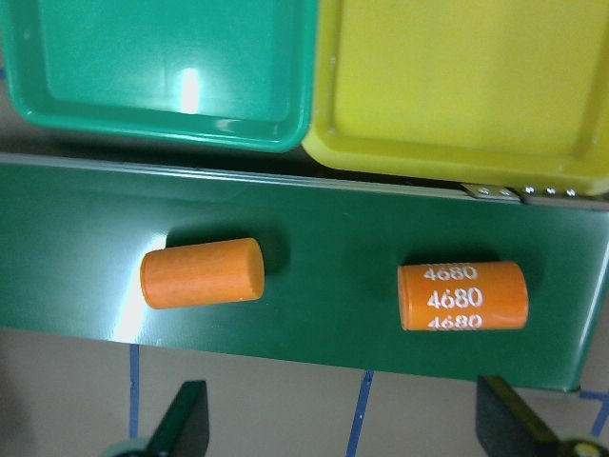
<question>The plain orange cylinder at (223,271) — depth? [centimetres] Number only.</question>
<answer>31.2</answer>
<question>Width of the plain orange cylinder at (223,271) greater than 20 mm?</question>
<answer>Yes.</answer>
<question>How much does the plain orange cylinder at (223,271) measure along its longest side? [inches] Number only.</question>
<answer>3.5</answer>
